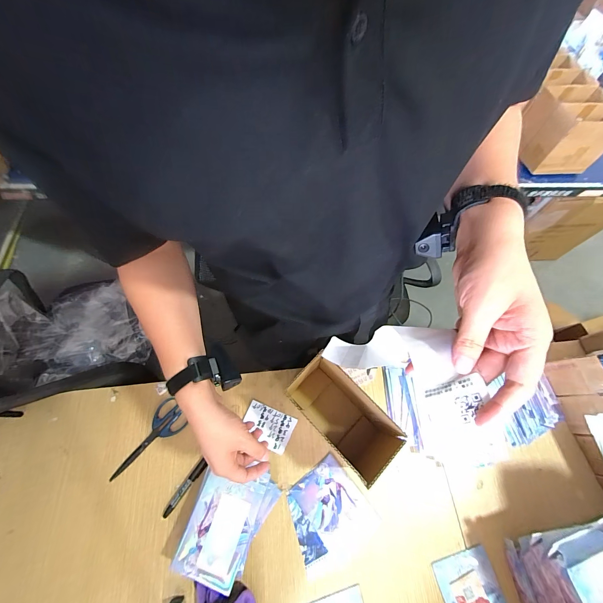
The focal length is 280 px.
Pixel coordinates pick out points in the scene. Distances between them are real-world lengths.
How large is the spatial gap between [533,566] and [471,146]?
0.763 meters

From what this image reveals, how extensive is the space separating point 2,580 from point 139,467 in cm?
29.2

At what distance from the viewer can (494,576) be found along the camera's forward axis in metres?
0.580

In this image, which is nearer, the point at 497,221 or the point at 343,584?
the point at 497,221

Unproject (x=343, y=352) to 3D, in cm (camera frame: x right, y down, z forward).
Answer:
(8.0, 9.7, 53.1)

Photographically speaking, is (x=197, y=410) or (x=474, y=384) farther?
(x=197, y=410)

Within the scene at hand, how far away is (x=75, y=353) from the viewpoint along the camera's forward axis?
832 millimetres

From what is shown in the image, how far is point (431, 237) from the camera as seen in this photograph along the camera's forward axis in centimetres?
31.5

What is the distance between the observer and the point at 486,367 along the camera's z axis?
0.791ft

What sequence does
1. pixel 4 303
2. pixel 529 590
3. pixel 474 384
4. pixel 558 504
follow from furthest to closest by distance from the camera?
pixel 4 303 → pixel 558 504 → pixel 529 590 → pixel 474 384

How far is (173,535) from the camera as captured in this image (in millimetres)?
581

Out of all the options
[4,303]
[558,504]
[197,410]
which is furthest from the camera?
[4,303]

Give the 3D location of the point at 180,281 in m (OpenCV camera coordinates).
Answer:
(-0.178, -0.029, 0.412)

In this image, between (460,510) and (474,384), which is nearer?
(474,384)

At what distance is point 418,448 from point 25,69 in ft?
2.634

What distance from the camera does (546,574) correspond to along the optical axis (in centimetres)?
51.0

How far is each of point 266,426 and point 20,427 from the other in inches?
21.83

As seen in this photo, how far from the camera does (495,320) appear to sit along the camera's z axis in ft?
0.776

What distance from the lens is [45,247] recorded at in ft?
4.808

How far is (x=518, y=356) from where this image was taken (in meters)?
0.224

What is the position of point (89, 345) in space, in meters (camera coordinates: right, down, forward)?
(-0.648, 0.134, 0.854)

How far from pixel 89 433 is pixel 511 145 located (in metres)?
0.941

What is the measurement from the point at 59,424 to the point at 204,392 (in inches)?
21.19
